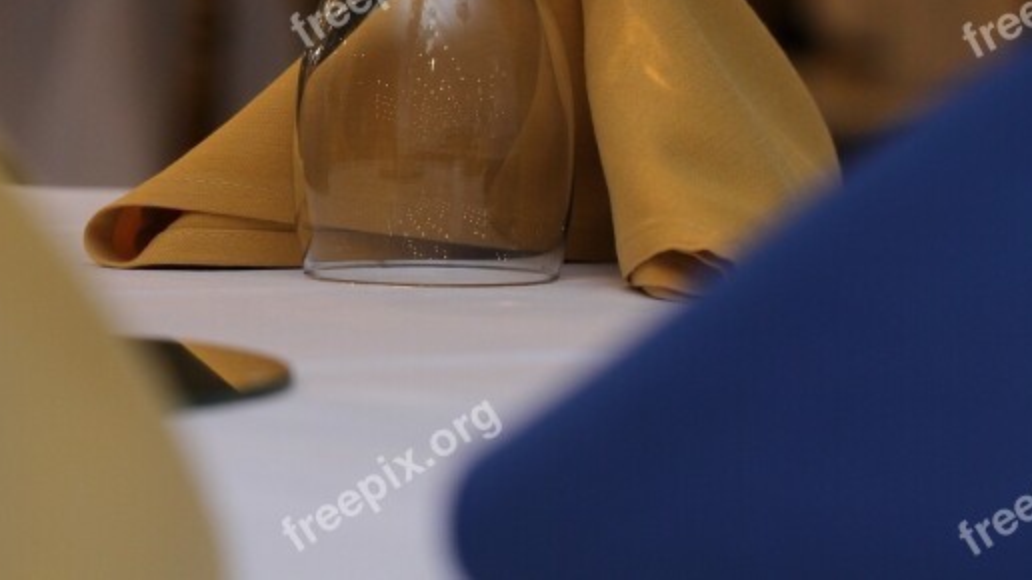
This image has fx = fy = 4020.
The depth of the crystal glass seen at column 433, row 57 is 118.4 cm.
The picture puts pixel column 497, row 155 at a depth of 118.3 cm.
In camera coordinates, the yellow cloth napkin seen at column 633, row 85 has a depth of 118.4 cm.
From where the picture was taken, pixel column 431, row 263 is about 118.7 cm away.
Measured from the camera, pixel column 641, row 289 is 117.0 cm away.
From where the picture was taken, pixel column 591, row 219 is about 124.4 cm away.
